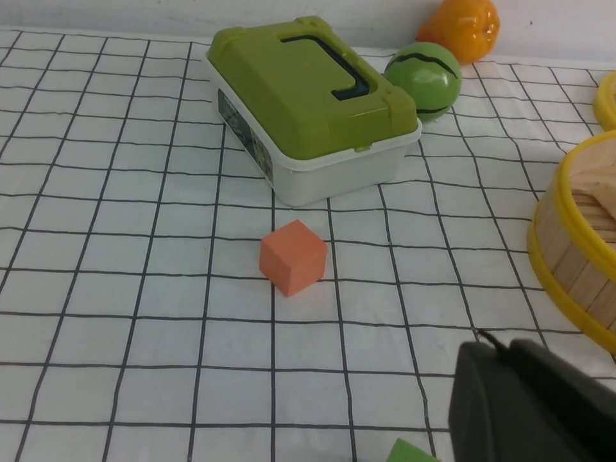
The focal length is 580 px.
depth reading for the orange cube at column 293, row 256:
41.0cm
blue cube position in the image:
blue cube not visible
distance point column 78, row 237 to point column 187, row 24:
37.2cm
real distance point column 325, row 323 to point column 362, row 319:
2.8cm
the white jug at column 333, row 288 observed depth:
no white jug in view
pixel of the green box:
column 310, row 102
